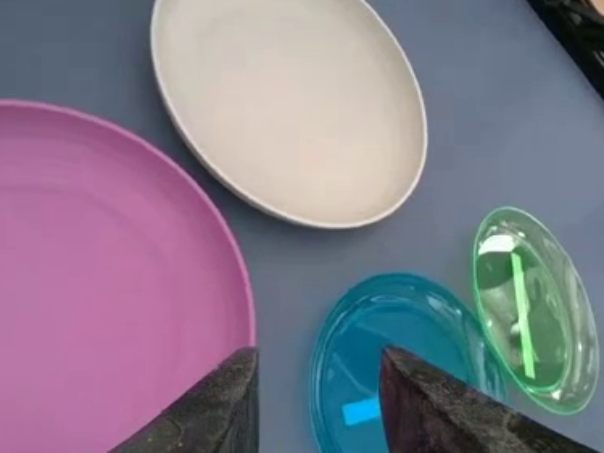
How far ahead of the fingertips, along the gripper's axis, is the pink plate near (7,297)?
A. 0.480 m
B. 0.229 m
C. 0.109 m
C
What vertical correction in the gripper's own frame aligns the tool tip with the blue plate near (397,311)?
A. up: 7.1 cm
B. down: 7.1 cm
B
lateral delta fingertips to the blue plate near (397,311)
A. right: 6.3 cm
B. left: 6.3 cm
A
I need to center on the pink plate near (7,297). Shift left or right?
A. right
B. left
B
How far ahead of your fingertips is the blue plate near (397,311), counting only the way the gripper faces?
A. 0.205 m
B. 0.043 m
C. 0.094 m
A
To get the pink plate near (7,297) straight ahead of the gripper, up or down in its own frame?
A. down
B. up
A
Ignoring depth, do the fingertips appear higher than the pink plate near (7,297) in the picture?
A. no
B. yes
A
